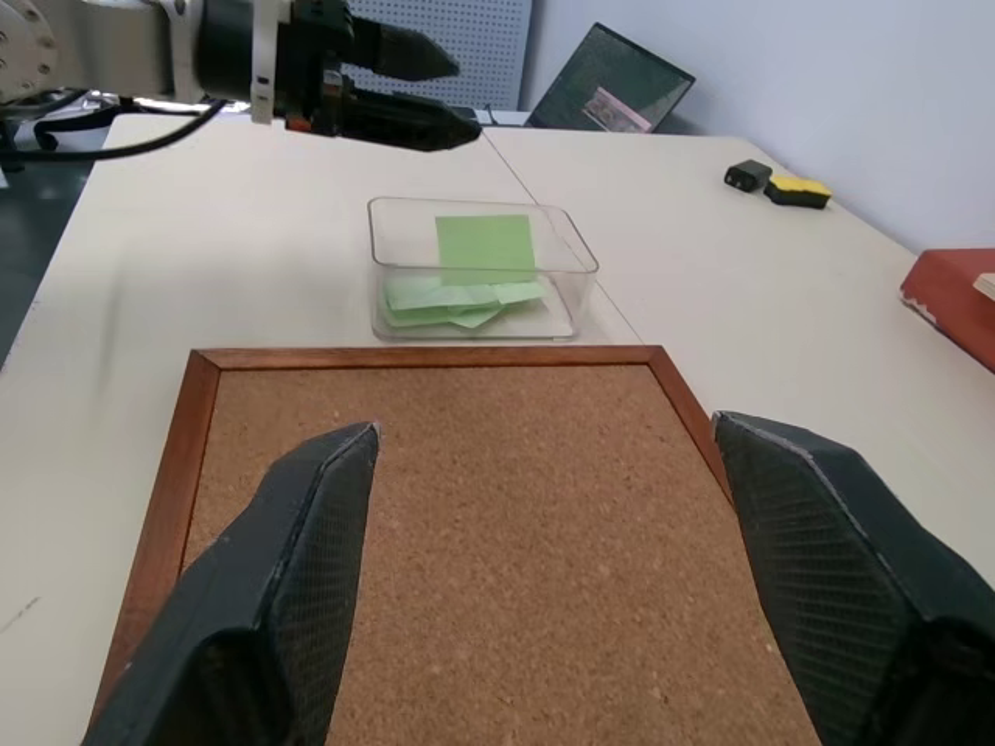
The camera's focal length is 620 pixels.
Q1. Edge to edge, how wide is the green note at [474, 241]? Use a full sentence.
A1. For the green note at [474, 241], the width is 6.6 cm.

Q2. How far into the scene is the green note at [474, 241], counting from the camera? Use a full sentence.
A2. From the viewpoint of this photo, the green note at [474, 241] is 43.1 cm away.

